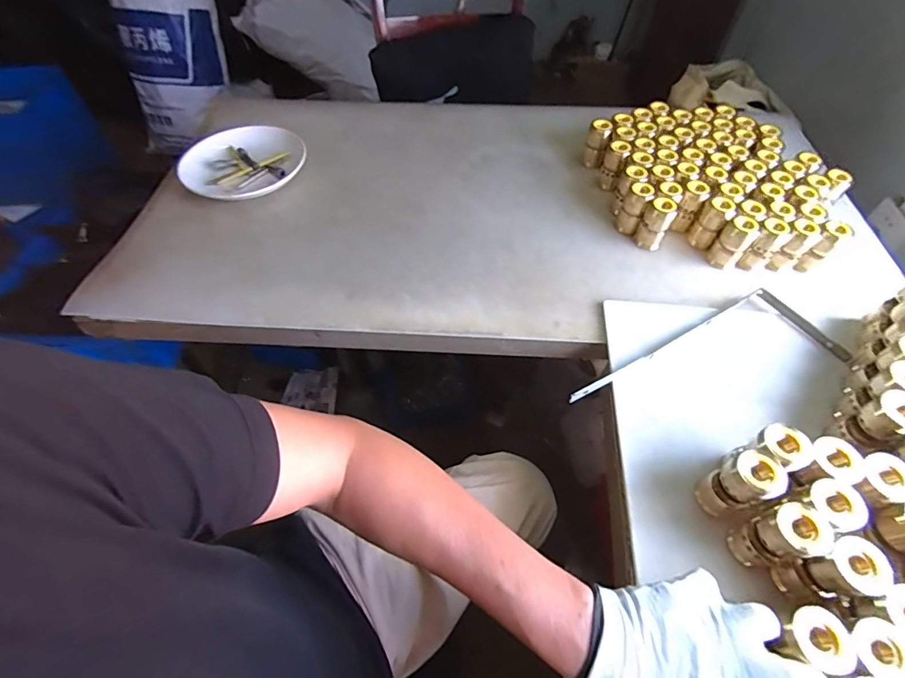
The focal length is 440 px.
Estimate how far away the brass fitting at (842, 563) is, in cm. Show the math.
Edge pixels: (770, 569), (898, 575)
Actual size ~ 11.3 cm
Size in pixels = sqrt((898 - 770)**2 + (575 - 569)**2) = 128 px
Distance = focal length * actual size / size in pixels = 440 * 11.3 / 128 = 38.8 cm
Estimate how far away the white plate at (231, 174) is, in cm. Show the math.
Edge pixels: (177, 177), (307, 151)
Actual size ~ 23.1 cm
Size in pixels = sqrt((307 - 177)**2 + (177 - 151)**2) = 133 px
Distance = focal length * actual size / size in pixels = 440 * 23.1 / 133 = 76.4 cm
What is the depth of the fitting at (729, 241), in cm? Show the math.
Edge pixels: (752, 218), (711, 266)
Actual size ~ 9.2 cm
Size in pixels = sqrt((752 - 711)**2 + (266 - 218)**2) = 63 px
Distance = focal length * actual size / size in pixels = 440 * 9.2 / 63 = 64.3 cm
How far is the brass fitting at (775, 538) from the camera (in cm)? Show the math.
Edge pixels: (726, 543), (831, 526)
Actual size ~ 9.8 cm
Size in pixels = sqrt((831 - 726)**2 + (543 - 526)**2) = 106 px
Distance = focal length * actual size / size in pixels = 440 * 9.8 / 106 = 40.7 cm
